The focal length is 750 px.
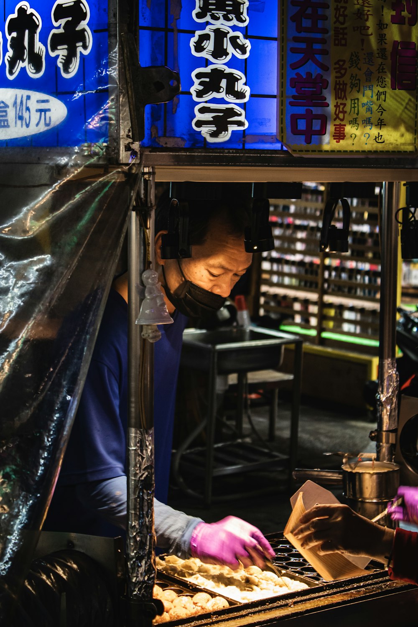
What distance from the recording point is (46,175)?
1512mm

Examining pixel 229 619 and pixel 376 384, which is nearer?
pixel 229 619

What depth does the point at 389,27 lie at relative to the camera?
1.82 metres

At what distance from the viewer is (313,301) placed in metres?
9.22

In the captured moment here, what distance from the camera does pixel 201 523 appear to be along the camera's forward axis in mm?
1969

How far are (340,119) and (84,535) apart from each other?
3.83 feet

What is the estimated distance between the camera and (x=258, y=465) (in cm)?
588

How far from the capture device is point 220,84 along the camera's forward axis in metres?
1.59

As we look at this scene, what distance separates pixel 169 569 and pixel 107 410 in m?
0.51

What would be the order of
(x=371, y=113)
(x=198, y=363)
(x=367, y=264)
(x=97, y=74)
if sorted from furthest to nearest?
1. (x=367, y=264)
2. (x=198, y=363)
3. (x=371, y=113)
4. (x=97, y=74)

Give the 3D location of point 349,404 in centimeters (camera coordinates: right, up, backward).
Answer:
(156, -101, -836)

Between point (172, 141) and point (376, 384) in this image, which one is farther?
point (376, 384)

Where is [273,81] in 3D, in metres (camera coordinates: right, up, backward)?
(0.14, 0.52, -1.67)

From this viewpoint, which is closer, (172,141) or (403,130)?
(172,141)

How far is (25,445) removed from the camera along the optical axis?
149cm

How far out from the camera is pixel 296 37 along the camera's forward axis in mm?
1694

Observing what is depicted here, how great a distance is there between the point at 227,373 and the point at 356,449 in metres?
1.88

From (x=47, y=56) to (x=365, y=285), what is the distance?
7.45m

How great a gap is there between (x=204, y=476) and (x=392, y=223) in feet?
12.6

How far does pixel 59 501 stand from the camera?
219cm

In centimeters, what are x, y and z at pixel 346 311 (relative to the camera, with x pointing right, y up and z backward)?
(162, 2, -884)

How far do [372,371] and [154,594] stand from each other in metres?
6.42

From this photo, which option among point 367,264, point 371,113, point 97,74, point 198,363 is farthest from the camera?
point 367,264
